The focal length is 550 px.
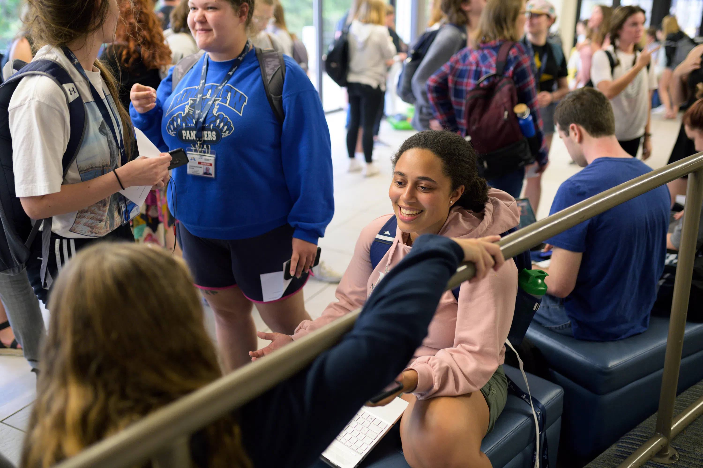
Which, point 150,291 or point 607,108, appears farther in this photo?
point 607,108

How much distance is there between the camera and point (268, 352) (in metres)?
1.29

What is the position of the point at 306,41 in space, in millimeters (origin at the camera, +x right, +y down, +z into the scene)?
(-602, -2599, 7449)

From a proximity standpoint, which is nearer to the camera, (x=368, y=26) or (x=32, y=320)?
(x=32, y=320)

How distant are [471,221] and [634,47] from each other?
9.84ft

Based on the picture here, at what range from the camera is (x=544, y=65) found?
3697 mm

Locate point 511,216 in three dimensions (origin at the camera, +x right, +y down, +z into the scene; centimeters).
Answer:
(43, -5, 150)

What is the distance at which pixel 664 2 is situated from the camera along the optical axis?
10.9 metres

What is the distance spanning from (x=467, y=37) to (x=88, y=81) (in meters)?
2.48

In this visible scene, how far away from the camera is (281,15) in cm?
465

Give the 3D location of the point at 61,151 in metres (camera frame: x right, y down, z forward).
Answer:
(-0.70, -0.20, 1.33)

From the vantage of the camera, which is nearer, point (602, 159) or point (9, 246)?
point (9, 246)

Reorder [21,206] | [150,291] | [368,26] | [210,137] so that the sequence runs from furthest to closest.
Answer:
[368,26] → [210,137] → [21,206] → [150,291]

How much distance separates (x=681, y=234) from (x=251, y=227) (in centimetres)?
124

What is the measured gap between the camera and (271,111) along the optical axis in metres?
1.69

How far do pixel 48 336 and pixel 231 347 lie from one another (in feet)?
4.51

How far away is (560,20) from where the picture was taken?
32.6ft

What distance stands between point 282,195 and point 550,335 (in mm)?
1049

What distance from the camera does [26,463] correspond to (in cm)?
69

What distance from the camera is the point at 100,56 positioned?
2.43 metres

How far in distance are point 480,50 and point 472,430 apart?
201 cm

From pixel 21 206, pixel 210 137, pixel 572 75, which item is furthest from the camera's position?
pixel 572 75

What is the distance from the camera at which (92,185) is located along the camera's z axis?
140cm
